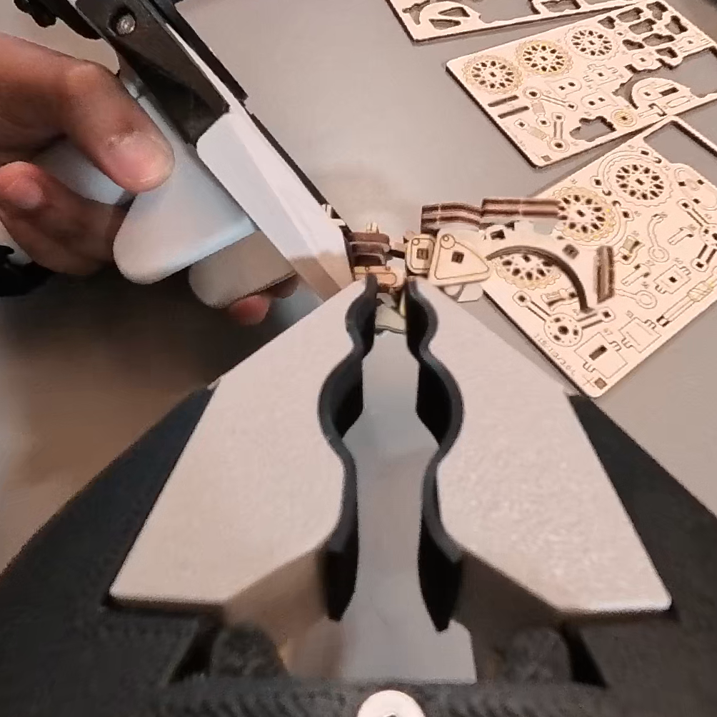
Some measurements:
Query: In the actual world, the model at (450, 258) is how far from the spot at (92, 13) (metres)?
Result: 0.151 m
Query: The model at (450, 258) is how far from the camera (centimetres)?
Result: 24.5 cm
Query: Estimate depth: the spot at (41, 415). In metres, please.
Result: 0.221 m
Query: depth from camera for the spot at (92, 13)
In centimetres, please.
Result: 15.8 cm
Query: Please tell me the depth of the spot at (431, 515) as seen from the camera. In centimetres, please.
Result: 7.5 cm
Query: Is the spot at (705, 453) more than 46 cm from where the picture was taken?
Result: no
